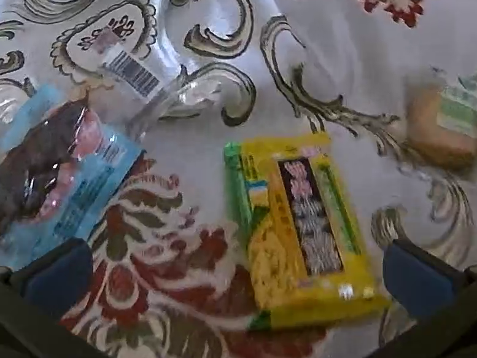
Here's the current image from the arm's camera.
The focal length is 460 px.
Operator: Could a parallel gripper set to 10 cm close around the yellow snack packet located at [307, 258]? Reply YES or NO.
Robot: YES
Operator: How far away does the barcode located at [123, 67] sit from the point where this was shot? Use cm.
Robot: 22
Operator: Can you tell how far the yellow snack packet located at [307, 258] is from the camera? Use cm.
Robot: 18
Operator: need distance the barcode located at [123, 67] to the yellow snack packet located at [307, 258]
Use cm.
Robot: 13
